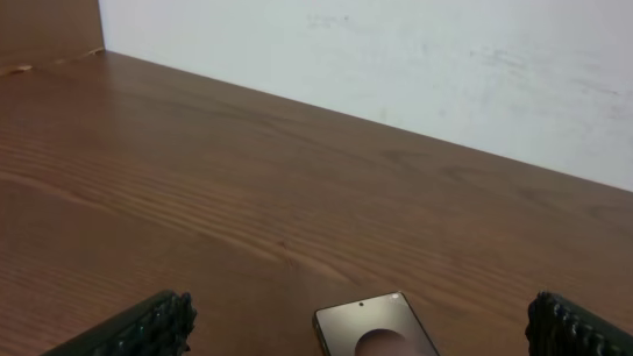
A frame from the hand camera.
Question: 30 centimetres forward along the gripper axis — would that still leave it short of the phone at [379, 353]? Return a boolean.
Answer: False

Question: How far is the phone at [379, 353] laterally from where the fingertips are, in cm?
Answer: 1.3 centimetres to the right.

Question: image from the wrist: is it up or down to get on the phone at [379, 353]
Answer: Down.

